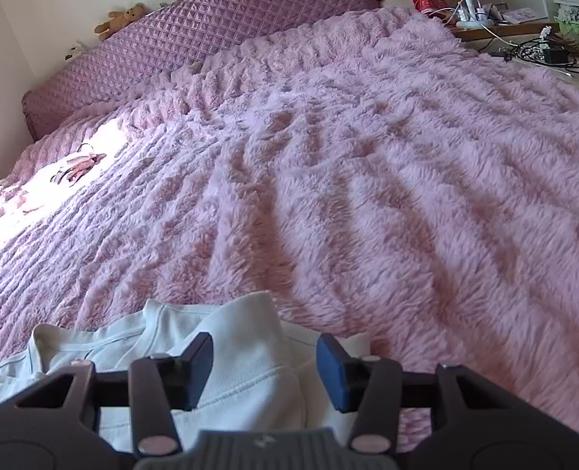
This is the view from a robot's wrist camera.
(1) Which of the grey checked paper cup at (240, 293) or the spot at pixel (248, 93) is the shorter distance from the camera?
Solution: I can't tell, because I don't see any grey checked paper cup.
